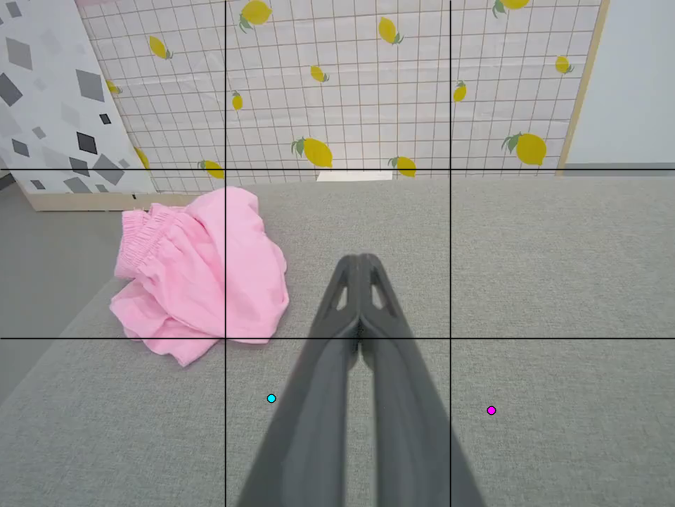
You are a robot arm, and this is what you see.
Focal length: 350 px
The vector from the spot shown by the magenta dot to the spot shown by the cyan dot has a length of 146 mm.
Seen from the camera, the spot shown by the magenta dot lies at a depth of 218 mm.
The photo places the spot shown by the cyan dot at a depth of 240 mm.
